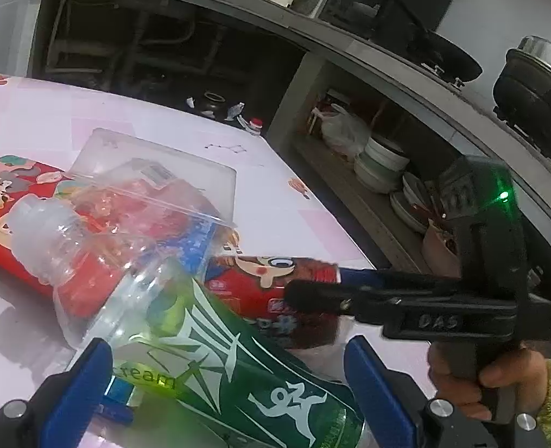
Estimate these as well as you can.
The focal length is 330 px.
the spot at column 458, row 203 further from lens than the spot at column 401, row 155 Answer: Nope
From the camera, how far is the spot at column 319, row 430, in millimeters? Answer: Roughly 146 mm
Looking at this photo, what's the depth of the spot at column 181, row 136, in millimeters? Answer: Roughly 497 mm
